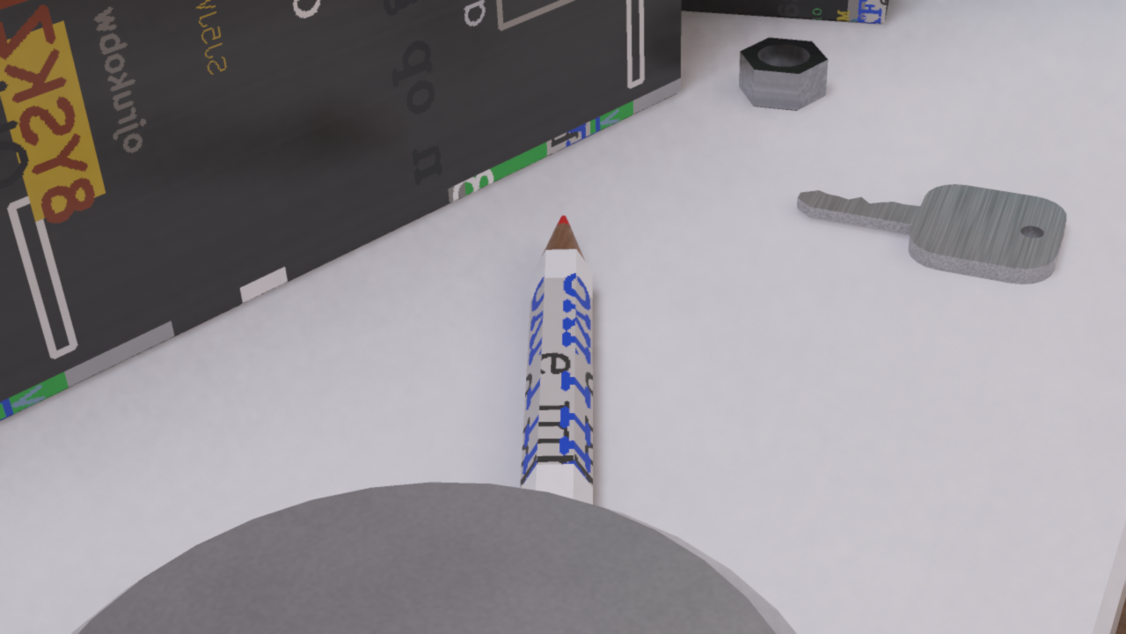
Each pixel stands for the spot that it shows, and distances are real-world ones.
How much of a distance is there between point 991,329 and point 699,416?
5.3 centimetres

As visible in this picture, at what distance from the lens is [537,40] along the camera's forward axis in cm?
28.6

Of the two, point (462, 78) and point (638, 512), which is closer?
point (638, 512)

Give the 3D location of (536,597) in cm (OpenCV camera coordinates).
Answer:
(-0.3, 2.9, 15.5)

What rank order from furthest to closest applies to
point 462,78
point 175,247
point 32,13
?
point 462,78 → point 175,247 → point 32,13

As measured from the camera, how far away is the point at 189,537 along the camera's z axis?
0.216 metres

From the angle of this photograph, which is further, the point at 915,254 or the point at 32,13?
the point at 915,254

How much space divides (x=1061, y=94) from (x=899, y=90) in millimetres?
33

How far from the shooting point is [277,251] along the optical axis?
0.263 meters

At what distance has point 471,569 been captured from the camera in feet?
0.521

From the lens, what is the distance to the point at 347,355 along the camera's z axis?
0.820ft

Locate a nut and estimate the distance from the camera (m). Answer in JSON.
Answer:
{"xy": [783, 73], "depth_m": 0.310}

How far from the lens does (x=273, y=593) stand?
157 millimetres

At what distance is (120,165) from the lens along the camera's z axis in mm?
235

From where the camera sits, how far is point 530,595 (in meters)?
0.155

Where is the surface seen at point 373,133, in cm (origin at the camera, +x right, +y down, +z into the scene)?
(-3.3, -3.2, 26.7)

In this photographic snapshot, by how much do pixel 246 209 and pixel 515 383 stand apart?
5.5cm
